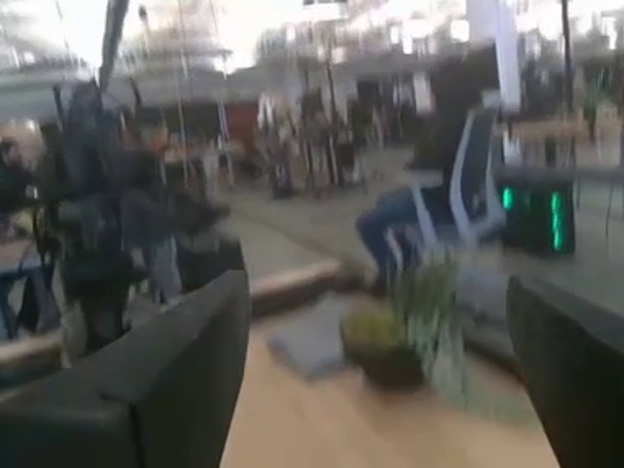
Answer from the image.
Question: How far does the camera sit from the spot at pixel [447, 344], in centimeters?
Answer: around 50.7 cm

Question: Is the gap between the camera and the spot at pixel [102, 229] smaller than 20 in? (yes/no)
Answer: no

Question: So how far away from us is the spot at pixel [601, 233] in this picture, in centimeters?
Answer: around 355.4 cm

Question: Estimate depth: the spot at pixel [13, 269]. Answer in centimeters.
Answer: around 198.4 cm

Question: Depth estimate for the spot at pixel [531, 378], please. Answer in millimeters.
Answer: around 96 mm

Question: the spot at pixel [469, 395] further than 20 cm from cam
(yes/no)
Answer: yes

